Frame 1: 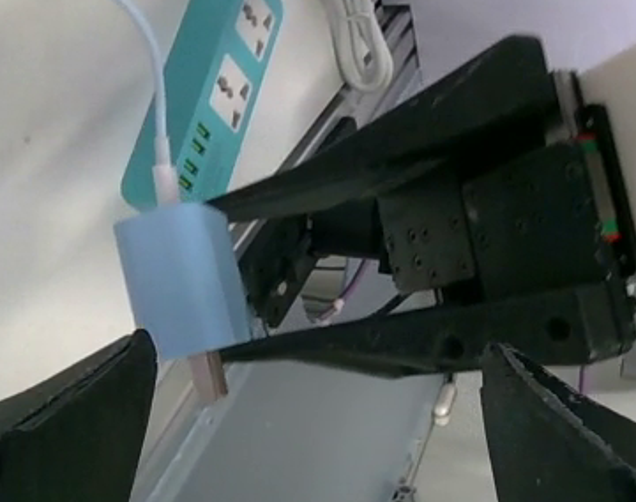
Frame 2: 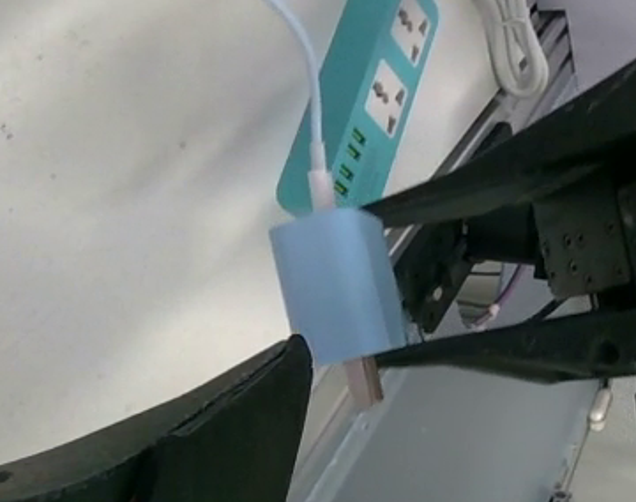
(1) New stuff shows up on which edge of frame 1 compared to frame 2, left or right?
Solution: right
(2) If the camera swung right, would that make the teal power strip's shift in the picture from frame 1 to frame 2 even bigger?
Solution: no
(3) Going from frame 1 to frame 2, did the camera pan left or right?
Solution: left
